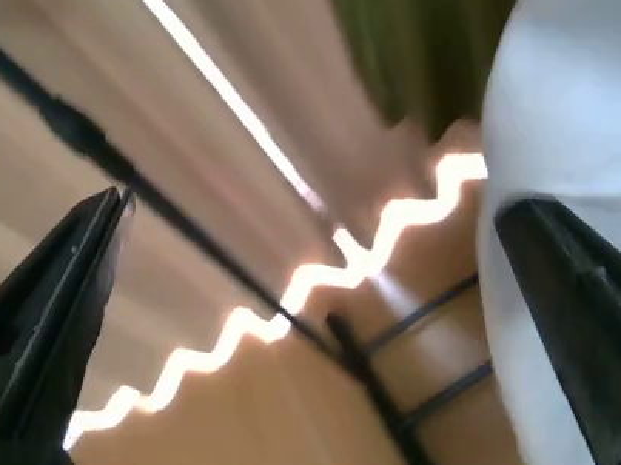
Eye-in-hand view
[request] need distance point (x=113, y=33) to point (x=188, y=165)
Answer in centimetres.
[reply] 27.8 cm
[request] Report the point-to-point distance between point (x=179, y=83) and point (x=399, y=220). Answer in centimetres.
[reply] 64.7 cm
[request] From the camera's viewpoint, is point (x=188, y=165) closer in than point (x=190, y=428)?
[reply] yes
